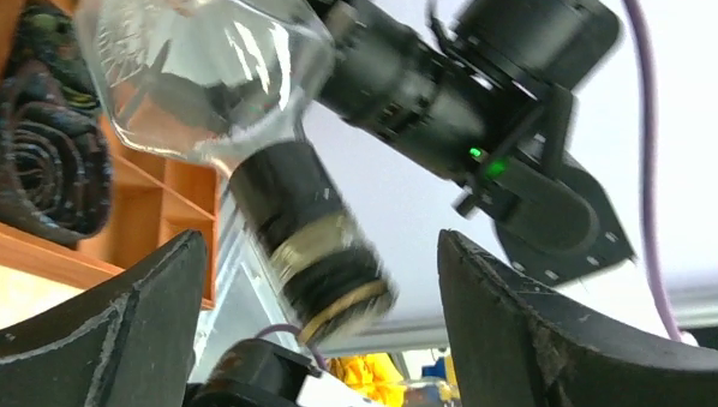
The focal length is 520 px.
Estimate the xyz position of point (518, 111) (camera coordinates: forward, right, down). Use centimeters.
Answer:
(27.4, 8.2, -4.8)

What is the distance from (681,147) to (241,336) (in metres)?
0.542

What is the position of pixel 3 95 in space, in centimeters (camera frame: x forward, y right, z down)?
(26.7, -19.6, -5.9)

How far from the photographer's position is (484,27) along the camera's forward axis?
25.5 cm

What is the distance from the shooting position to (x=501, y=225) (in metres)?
0.270

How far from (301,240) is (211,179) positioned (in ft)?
1.226

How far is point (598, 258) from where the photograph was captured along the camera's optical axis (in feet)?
0.895

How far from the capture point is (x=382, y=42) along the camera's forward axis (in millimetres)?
244

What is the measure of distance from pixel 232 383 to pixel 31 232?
0.522ft

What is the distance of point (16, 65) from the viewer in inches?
11.81

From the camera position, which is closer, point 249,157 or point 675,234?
point 249,157

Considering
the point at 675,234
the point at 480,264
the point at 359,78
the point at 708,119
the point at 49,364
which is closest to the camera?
the point at 49,364

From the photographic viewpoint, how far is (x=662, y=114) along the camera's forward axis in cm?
57.0

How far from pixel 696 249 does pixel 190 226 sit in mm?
592

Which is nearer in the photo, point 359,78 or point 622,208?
point 359,78

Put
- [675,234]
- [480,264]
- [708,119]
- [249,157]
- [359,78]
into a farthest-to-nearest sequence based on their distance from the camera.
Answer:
[675,234] > [708,119] > [359,78] > [249,157] > [480,264]

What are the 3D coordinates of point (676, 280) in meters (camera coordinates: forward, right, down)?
(0.683, 0.397, 0.095)

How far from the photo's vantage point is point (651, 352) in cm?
6.6

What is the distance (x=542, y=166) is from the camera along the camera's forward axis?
262 mm

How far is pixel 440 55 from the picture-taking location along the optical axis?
0.872 feet

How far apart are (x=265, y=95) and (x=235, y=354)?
265mm

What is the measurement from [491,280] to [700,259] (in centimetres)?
68.1

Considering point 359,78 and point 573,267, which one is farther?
point 573,267
